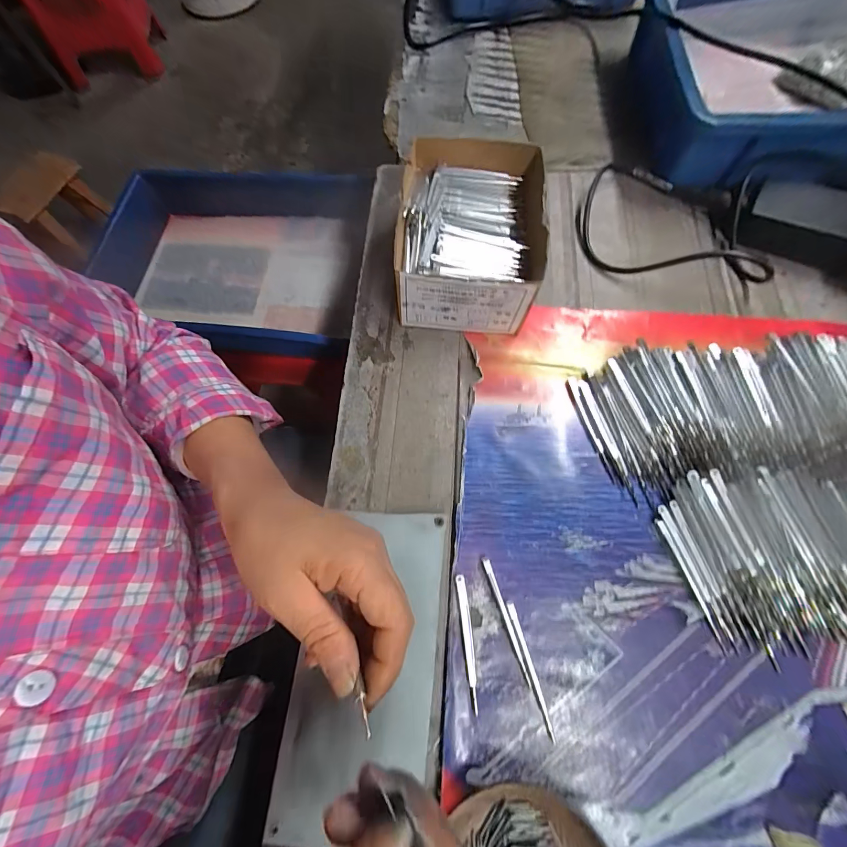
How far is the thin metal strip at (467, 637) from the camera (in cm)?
25.4
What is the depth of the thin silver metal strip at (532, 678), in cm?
24.8
